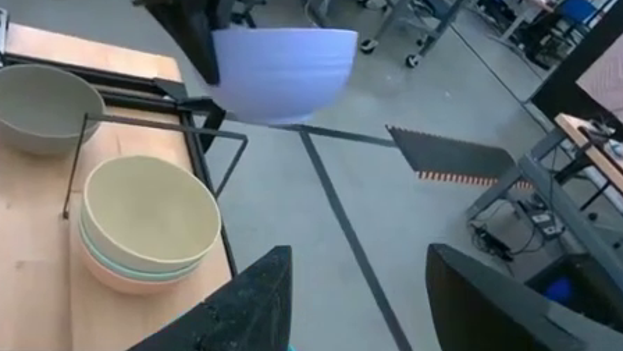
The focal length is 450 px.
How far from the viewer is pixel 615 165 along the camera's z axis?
2.15 metres

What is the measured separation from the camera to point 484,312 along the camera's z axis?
0.08 m

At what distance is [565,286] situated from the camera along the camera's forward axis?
2.06 meters

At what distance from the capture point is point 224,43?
34.1cm

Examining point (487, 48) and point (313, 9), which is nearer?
point (313, 9)

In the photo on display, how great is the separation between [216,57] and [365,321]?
1.71 meters

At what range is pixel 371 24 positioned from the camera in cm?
437.7

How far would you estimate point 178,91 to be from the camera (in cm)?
86.5

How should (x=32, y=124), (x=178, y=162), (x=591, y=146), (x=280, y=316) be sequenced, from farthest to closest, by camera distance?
(x=591, y=146)
(x=178, y=162)
(x=32, y=124)
(x=280, y=316)

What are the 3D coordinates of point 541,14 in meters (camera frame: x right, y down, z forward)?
(3.147, -2.194, 6.131)

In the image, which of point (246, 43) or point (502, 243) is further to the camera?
point (502, 243)

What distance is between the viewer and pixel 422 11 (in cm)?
455.0

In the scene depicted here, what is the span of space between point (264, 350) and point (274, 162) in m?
2.26

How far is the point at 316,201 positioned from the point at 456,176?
134.9 centimetres

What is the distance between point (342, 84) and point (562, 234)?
8.658ft

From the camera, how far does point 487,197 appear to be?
2.80 m

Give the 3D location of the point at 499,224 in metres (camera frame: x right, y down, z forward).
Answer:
(1.203, 0.316, 2.849)

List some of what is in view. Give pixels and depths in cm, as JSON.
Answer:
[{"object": "pale yellow bowl", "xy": [150, 216], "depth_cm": 55.6}]
